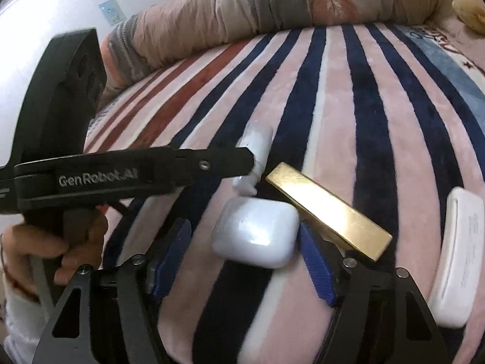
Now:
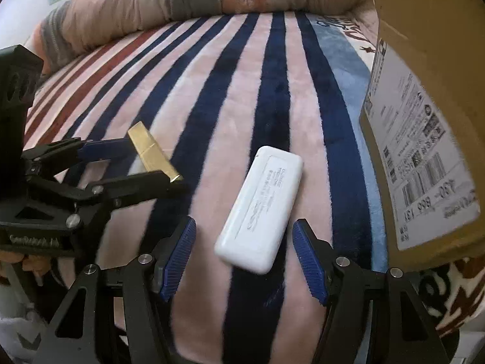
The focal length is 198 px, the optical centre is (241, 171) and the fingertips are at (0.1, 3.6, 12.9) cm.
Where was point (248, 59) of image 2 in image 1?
[382, 75]
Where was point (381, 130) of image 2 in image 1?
out of view
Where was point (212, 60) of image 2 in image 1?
[341, 73]
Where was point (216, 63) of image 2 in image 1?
[351, 78]
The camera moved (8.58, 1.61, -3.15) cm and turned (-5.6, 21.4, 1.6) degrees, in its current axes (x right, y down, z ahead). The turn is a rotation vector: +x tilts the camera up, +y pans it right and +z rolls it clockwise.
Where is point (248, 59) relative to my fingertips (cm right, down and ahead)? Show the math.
In image 1: (382, 75)
Lens distortion: too large to triangulate
Estimated depth ≈ 24.4 cm
Right of the camera ≈ 1.0 cm
Down from the camera ≈ -15.6 cm
From the fingertips = (right, down, depth) - fingertips = (1.0, -15.6, 24.4) - (0.1, 3.6, 12.9) = (0.9, -19.2, 11.5) cm
Would closing now pinch that exact spot? no
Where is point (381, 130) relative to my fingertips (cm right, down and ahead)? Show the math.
In image 1: out of view, so can't triangulate
Estimated depth ≈ 12.0 cm
Right of the camera ≈ 10.7 cm
Down from the camera ≈ -3.1 cm
From the fingertips = (right, down, depth) - fingertips = (10.7, -3.1, 12.0) - (0.1, 3.6, 12.9) = (10.6, -6.7, -0.9) cm
Would closing now pinch that exact spot? no
